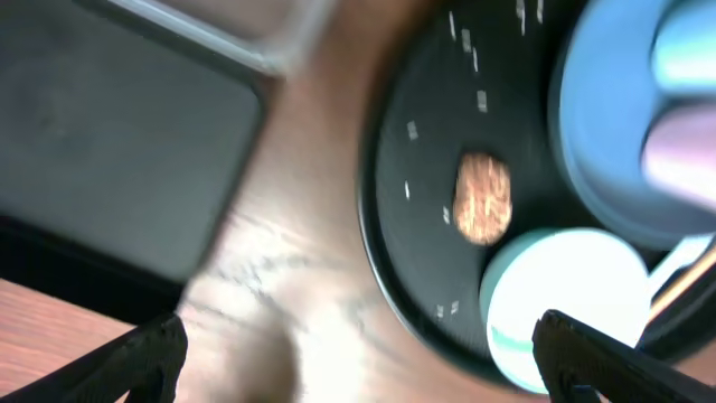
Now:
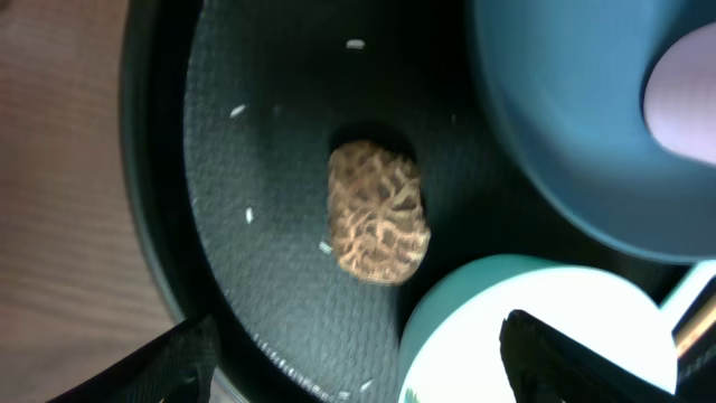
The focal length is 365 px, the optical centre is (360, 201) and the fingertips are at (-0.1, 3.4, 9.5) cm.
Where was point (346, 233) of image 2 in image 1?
[468, 209]
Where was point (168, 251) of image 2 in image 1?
[367, 214]
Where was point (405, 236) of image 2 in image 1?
[499, 215]
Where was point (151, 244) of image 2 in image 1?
[361, 208]
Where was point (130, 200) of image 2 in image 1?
[355, 180]
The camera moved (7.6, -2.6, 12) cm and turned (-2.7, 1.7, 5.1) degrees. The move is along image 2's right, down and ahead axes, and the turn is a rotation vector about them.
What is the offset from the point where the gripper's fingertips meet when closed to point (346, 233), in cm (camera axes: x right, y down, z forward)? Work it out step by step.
Same point in image 1: (468, 209)
Lens distortion: small
Corrected for the turn = (468, 209) rotated by (2.7, -1.7, -5.1) degrees = (456, 183)
Disparity in x = 456 - 346 = 110 px
Pixels from centre = 456 - 360 = 96 px
Depth = (focal length · move right - pixels from centre · move ahead) / disparity = (365 · 7.6 - 96 · 12) / 110 = (2774 - 1152) / 110 = 1622 / 110 = 14.7 cm
Right of the camera = (x - centre x) · depth / focal length = (346 - 360) · 14.7 / 365 = -0.6 cm
Down from the camera = (y - centre y) · depth / focal length = (233 - 201) · 14.7 / 365 = 1.3 cm
Offset = (right, down, depth) - fingertips = (-0.6, 1.3, 14.7) - (-0.1, 3.4, 9.5) = (-0.5, -2.1, 5.2) cm
Between the fingers? no
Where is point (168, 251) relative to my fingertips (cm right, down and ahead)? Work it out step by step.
Same point in image 1: (367, 214)
Lens distortion: small
Corrected for the turn = (367, 214) rotated by (2.7, -1.7, -5.1) degrees = (357, 197)
Disparity in x = 357 - 168 = 189 px
Pixels from centre = 357 - 360 = -3 px
Depth = (focal length · move right - pixels from centre · move ahead) / disparity = (365 · 7.6 - (-3) · 12) / 189 = (2774 - (-36)) / 189 = 2810 / 189 = 14.9 cm
Right of the camera = (x - centre x) · depth / focal length = (168 - 360) · 14.9 / 365 = -7.8 cm
Down from the camera = (y - centre y) · depth / focal length = (251 - 201) · 14.9 / 365 = 2.0 cm
Offset = (right, down, depth) - fingertips = (-7.8, 2.0, 14.9) - (-0.1, 3.4, 9.5) = (-7.7, -1.4, 5.4) cm
Between the fingers? no
